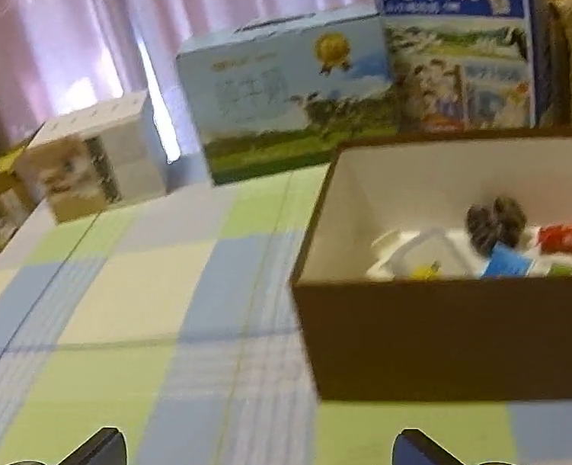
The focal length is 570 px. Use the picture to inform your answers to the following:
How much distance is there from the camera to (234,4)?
1623 mm

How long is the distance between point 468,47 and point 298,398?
1.699 feet

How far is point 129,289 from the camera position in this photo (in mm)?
641

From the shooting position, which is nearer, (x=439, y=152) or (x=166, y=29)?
(x=439, y=152)

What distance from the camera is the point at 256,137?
2.575ft

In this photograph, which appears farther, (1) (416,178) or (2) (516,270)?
(1) (416,178)

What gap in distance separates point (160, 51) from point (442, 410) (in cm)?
154.1

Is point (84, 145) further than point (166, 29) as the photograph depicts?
No

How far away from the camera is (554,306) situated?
343mm

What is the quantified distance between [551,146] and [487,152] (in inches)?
2.65

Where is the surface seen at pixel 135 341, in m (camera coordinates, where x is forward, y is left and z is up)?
(0.559, 0.153, -0.109)

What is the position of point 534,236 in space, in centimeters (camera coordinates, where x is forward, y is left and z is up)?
(56.6, -26.3, 0.1)

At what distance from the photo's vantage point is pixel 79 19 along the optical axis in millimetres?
1634

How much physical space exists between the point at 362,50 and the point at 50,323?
0.52m

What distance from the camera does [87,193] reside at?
0.81 meters

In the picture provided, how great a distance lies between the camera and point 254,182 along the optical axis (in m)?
0.81

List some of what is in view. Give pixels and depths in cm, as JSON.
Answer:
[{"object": "brown box", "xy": [528, 338], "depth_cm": 36.1}]

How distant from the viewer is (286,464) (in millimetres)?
395
